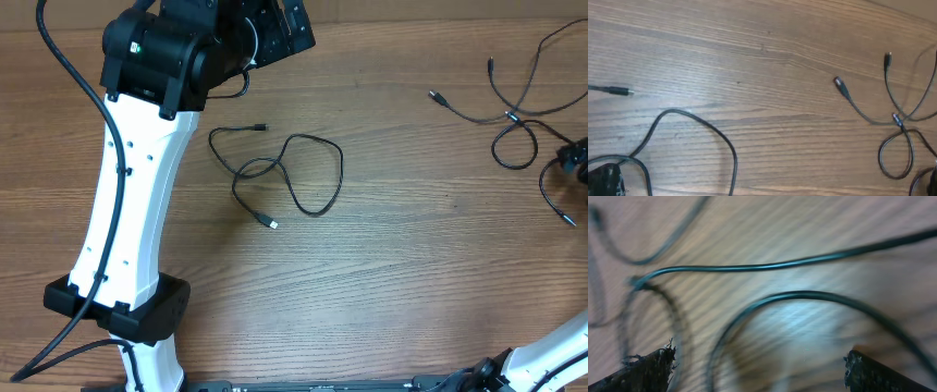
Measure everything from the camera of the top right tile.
From the viewpoint of this photo, pixel (801,151) is 54 cm away.
The distance between the lens and pixel (697,43) is 48 cm.
Ranking pixel (673,22) and pixel (855,64) by depth, the farther comes out as pixel (855,64).
